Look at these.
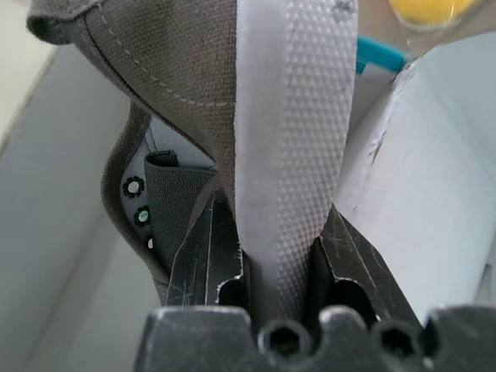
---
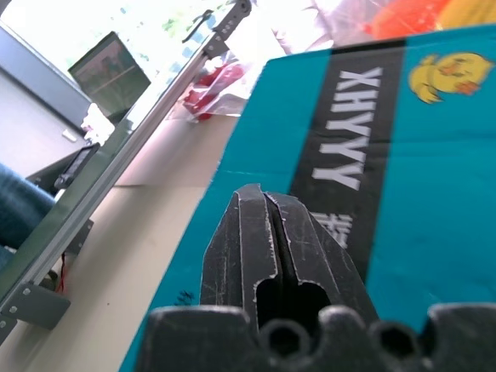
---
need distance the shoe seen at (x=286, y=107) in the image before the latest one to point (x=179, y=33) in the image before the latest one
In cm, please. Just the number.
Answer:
2.6
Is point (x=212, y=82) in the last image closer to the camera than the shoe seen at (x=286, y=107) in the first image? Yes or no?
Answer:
no
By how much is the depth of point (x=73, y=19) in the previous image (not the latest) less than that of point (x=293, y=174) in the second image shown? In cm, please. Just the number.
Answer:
10.1
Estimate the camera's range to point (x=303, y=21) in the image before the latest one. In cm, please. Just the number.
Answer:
5.5
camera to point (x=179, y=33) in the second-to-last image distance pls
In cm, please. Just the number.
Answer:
6.4
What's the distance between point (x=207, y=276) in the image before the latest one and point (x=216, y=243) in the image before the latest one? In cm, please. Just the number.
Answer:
0.8
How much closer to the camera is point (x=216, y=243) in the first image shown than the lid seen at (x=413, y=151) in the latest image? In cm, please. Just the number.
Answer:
7.8
